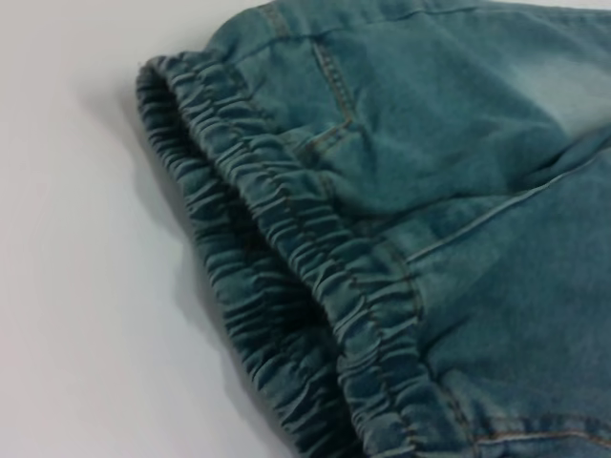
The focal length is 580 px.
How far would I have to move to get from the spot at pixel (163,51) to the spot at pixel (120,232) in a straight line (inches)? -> approx. 4.5 inches
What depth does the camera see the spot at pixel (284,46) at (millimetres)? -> approx. 300 millimetres
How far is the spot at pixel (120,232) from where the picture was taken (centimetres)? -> approx. 23.6 centimetres
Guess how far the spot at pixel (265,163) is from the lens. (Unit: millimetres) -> approx. 242 millimetres
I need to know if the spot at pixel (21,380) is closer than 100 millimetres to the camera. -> no
